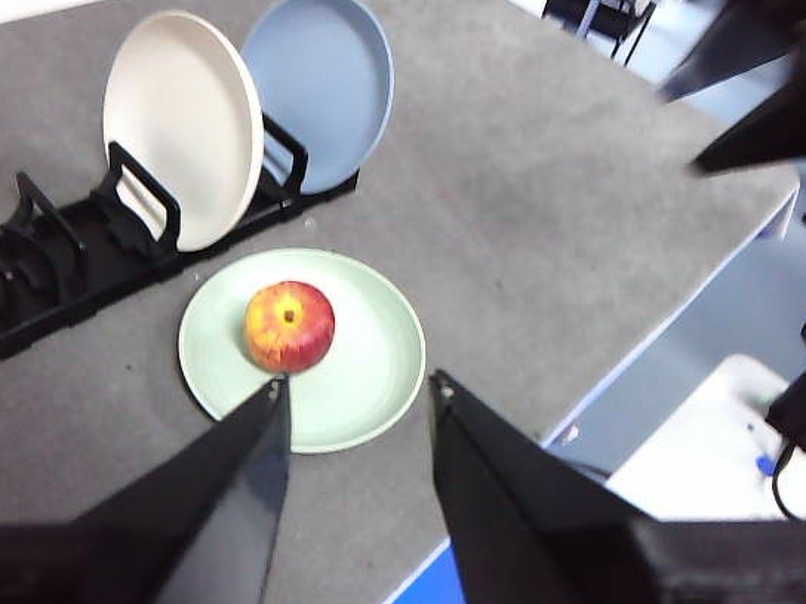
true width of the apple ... 2.7 inches
